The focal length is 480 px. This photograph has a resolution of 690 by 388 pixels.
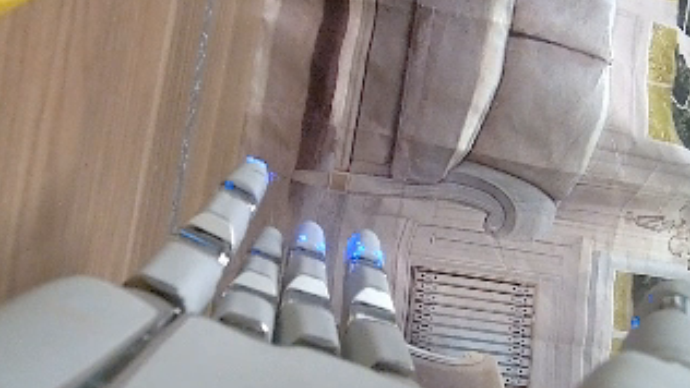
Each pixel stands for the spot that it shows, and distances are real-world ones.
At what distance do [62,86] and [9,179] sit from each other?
0.133 ft

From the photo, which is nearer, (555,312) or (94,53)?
(94,53)

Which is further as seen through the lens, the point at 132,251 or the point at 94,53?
the point at 132,251

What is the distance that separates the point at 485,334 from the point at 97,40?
580 millimetres

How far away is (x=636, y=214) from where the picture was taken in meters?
0.684

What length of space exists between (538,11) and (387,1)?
18.7 centimetres

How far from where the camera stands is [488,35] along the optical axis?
59.5 cm

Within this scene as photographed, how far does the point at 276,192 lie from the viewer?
60.7cm

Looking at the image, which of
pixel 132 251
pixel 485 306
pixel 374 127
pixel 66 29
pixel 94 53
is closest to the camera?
pixel 66 29

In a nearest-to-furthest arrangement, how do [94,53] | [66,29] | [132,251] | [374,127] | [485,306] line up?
[66,29] < [94,53] < [132,251] < [374,127] < [485,306]

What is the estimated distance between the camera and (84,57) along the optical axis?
0.662 feet

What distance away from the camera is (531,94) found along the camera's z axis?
0.599 metres

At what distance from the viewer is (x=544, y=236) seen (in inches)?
26.52

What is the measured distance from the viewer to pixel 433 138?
0.597m

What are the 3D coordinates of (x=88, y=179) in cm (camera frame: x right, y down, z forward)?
(-11.3, -0.5, 22.1)

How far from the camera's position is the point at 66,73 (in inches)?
7.47

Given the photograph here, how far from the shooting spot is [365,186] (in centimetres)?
61.0

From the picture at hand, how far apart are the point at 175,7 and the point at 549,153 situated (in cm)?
48.2

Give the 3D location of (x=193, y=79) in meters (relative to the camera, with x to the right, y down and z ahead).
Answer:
(-0.110, -0.076, 0.366)

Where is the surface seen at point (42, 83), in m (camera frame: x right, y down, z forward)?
(-0.104, -0.035, 0.176)

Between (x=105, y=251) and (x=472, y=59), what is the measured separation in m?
0.474

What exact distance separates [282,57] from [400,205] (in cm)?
22.8

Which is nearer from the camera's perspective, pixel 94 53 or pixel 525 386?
pixel 94 53
